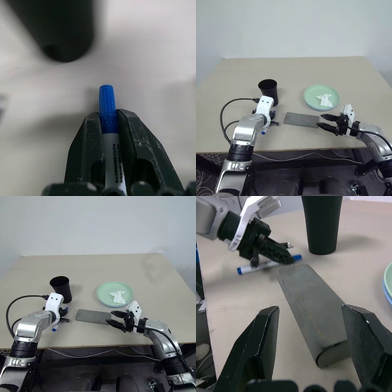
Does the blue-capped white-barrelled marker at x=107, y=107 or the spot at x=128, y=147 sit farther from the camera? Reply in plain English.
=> The blue-capped white-barrelled marker at x=107, y=107 is more distant.
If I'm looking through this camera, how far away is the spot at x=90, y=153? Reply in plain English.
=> Depth: 6.3 centimeters.
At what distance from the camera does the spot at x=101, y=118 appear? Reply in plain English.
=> It's about 9.7 centimeters away.
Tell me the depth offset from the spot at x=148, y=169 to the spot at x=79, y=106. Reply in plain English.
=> About 5.4 centimeters.
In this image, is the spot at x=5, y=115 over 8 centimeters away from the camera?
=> yes
